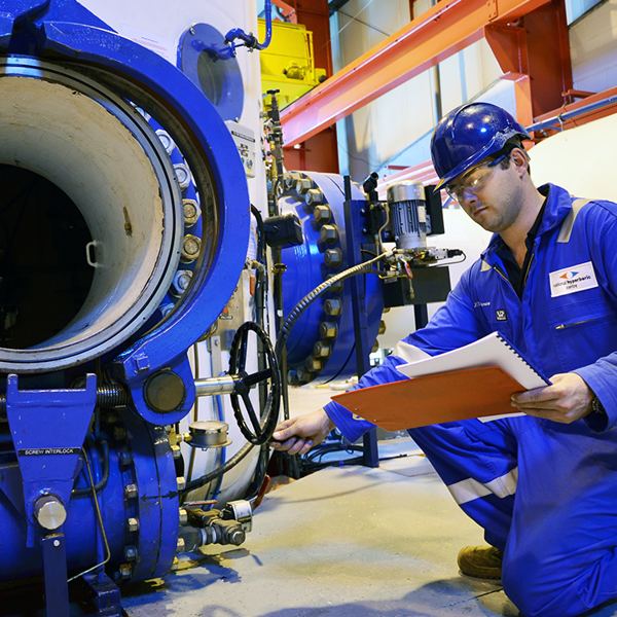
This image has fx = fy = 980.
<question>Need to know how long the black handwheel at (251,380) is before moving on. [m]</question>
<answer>0.27m</answer>
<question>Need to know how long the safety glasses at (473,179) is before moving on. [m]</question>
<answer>0.15m</answer>
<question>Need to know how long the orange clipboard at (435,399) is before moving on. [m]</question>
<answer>0.36m</answer>
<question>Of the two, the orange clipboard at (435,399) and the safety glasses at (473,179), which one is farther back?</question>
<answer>the safety glasses</answer>
